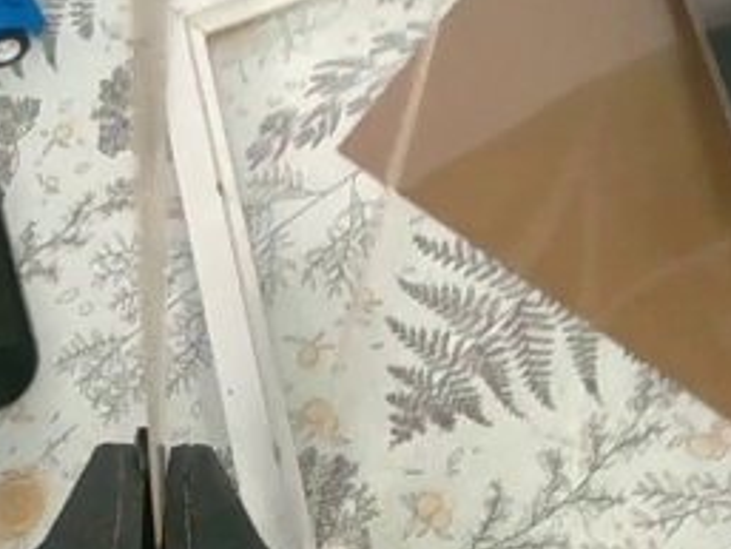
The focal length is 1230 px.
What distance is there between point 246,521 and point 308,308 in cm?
41.9

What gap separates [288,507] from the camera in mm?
485

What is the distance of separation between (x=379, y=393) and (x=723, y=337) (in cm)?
13.4

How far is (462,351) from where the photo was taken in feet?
1.676

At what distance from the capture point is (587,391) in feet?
1.631

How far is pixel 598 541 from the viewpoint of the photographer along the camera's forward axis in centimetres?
48.0

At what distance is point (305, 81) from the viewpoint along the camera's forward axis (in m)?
0.560

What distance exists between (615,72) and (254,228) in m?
0.166

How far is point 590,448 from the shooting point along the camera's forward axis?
491mm

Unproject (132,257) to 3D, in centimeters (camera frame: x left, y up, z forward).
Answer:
(10.8, 0.8, 55.0)

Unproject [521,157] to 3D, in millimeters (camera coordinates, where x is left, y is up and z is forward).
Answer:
(-63, 48, 529)

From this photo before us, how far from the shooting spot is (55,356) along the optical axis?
0.544 m

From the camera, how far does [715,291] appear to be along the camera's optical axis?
1.638ft

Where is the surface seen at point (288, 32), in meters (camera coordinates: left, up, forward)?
(0.037, 0.111, 0.569)

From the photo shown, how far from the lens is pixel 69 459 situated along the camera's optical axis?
528mm

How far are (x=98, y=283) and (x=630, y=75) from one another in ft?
0.810
